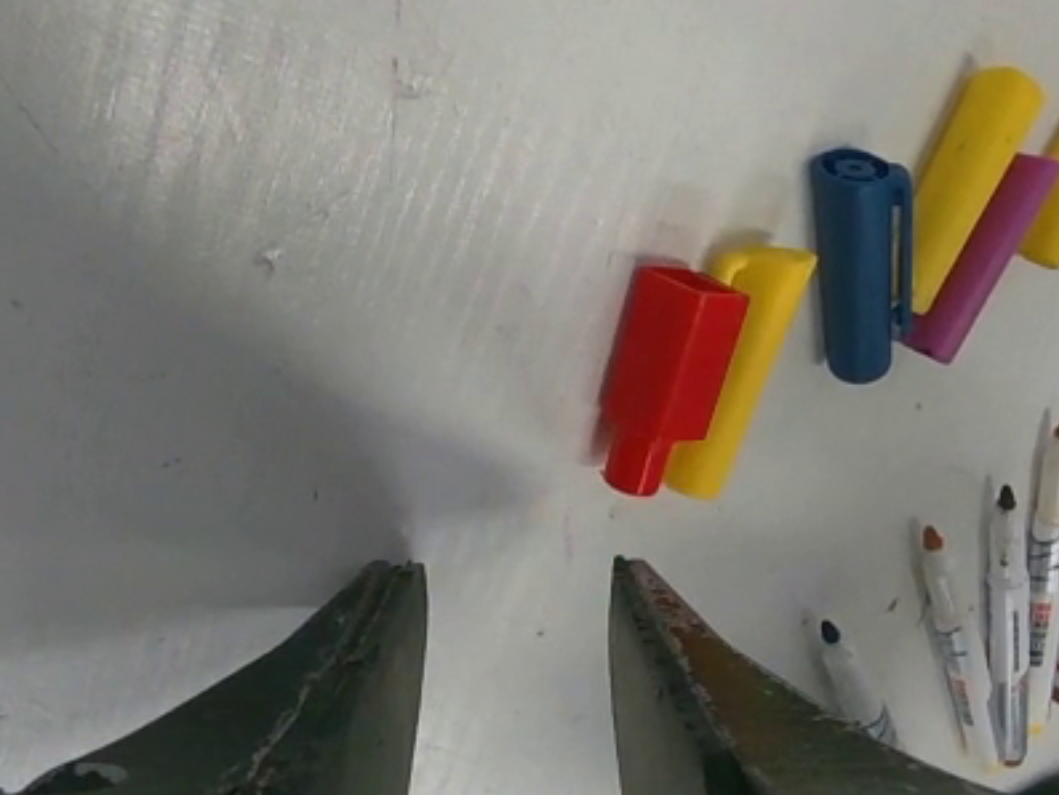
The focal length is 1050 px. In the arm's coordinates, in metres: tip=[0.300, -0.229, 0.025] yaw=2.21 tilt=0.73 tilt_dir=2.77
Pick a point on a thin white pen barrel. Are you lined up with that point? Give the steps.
Thin white pen barrel: at (1049, 540)
Spot straight below the gripper: (468, 544)
Error right in the picture ≈ 0.178 m
Error up in the picture ≈ -0.066 m
Picture right, in the arm's axes = (cos(yaw), sin(yaw)) = (cos(2.21), sin(2.21)) = (-0.597, 0.803)
Picture up, in the arm's axes = (-sin(yaw), cos(yaw)) = (-0.803, -0.597)
Move = error right * picture right + error up * picture up = 0.178 * (-0.597, 0.803) + (-0.066) * (-0.803, -0.597) = (-0.053, 0.182) m
Target = tip + move = (0.300, -0.229) + (-0.053, 0.182) = (0.247, -0.047) m
Distance to move = sqrt((-0.053)^2 + 0.182^2) = 0.190 m
Lined up (within 0.02 m)? 0.190 >= 0.02, so no
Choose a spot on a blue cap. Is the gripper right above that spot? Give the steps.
Blue cap: at (860, 188)
Spot straight below the gripper: (468, 544)
Error right in the picture ≈ 0.066 m
Error up in the picture ≈ 0.045 m
Picture right, in the arm's axes = (cos(yaw), sin(yaw)) = (cos(2.21), sin(2.21)) = (-0.597, 0.803)
Picture up, in the arm's axes = (-sin(yaw), cos(yaw)) = (-0.803, -0.597)
Move = error right * picture right + error up * picture up = 0.066 * (-0.597, 0.803) + 0.045 * (-0.803, -0.597) = (-0.076, 0.026) m
Target = tip + move = (0.300, -0.229) + (-0.076, 0.026) = (0.224, -0.203) m
Distance to move = sqrt((-0.076)^2 + 0.026^2) = 0.080 m
Lined up (within 0.02 m)? 0.080 >= 0.02, so no
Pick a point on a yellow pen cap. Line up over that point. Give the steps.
Yellow pen cap: at (1001, 100)
Spot straight below the gripper: (468, 544)
Error right in the picture ≈ 0.101 m
Error up in the picture ≈ 0.055 m
Picture right, in the arm's axes = (cos(yaw), sin(yaw)) = (cos(2.21), sin(2.21)) = (-0.597, 0.803)
Picture up, in the arm's axes = (-sin(yaw), cos(yaw)) = (-0.803, -0.597)
Move = error right * picture right + error up * picture up = 0.101 * (-0.597, 0.803) + 0.055 * (-0.803, -0.597) = (-0.104, 0.048) m
Target = tip + move = (0.300, -0.229) + (-0.104, 0.048) = (0.196, -0.181) m
Distance to move = sqrt((-0.104)^2 + 0.048^2) = 0.115 m
Already lined up (within 0.02 m)? 0.115 >= 0.02, so no
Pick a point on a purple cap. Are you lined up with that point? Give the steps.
Purple cap: at (937, 334)
Spot straight below the gripper: (468, 544)
Error right in the picture ≈ 0.098 m
Error up in the picture ≈ 0.013 m
Picture right, in the arm's axes = (cos(yaw), sin(yaw)) = (cos(2.21), sin(2.21)) = (-0.597, 0.803)
Picture up, in the arm's axes = (-sin(yaw), cos(yaw)) = (-0.803, -0.597)
Move = error right * picture right + error up * picture up = 0.098 * (-0.597, 0.803) + 0.013 * (-0.803, -0.597) = (-0.069, 0.071) m
Target = tip + move = (0.300, -0.229) + (-0.069, 0.071) = (0.231, -0.158) m
Distance to move = sqrt((-0.069)^2 + 0.071^2) = 0.099 m
Lined up (within 0.02 m)? 0.099 >= 0.02, so no
